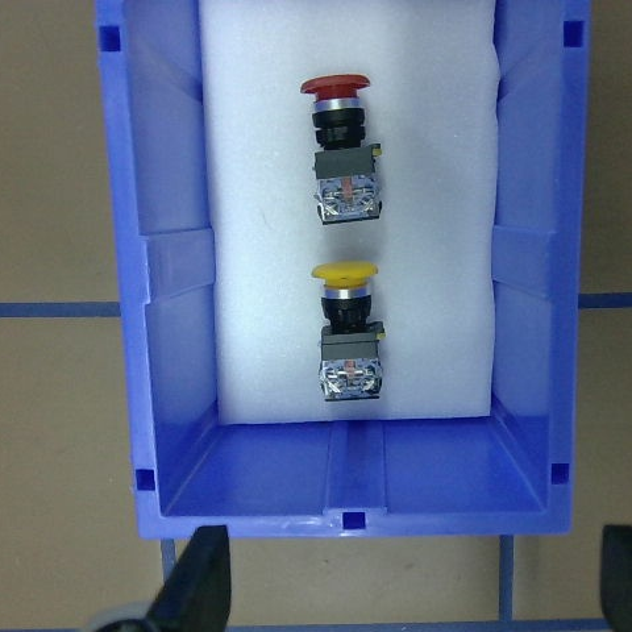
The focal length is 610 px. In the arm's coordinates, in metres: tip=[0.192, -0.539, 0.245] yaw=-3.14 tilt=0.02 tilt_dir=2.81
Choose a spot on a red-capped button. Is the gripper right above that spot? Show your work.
Red-capped button: at (333, 86)
Where the gripper would land: (388, 368)
Offset right in the image ≈ -0.029 m
Offset up in the image ≈ 0.160 m
Image right, in the arm's axes = (cos(yaw), sin(yaw)) = (cos(-3.14), sin(-3.14)) = (-1.000, -0.002)
Image up, in the arm's axes = (-sin(yaw), cos(yaw)) = (0.002, -1.000)
Move = offset right × image right + offset up × image up = -0.029 × (-1.000, -0.002) + 0.160 × (0.002, -1.000) = (0.029, -0.160) m
New position = tip + move = (0.192, -0.539) + (0.029, -0.160) = (0.221, -0.699) m
Length of the move = √(0.029² + (-0.160)²) = 0.163 m
Lined up (within 0.02 m)? 0.163 ≥ 0.02, so no
